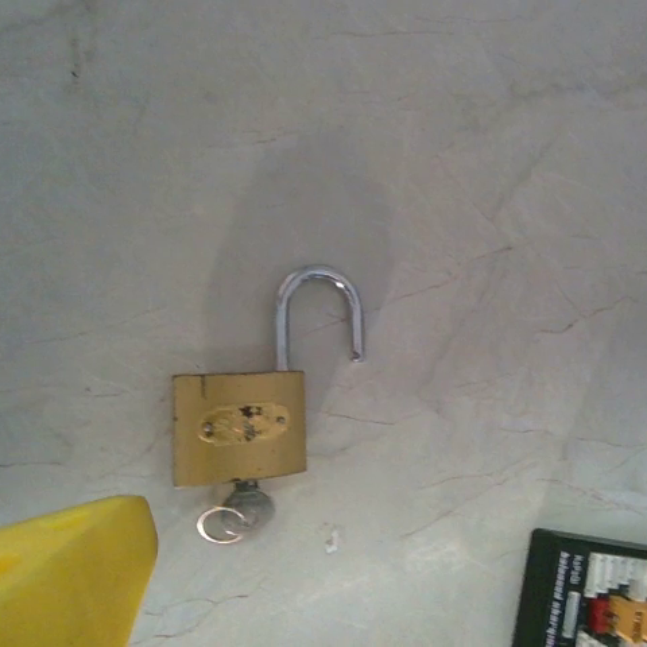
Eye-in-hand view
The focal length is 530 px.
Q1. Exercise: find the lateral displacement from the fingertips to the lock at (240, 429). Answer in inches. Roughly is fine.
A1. 2 in left

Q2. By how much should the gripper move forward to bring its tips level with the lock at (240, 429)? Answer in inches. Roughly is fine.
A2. ~3 in

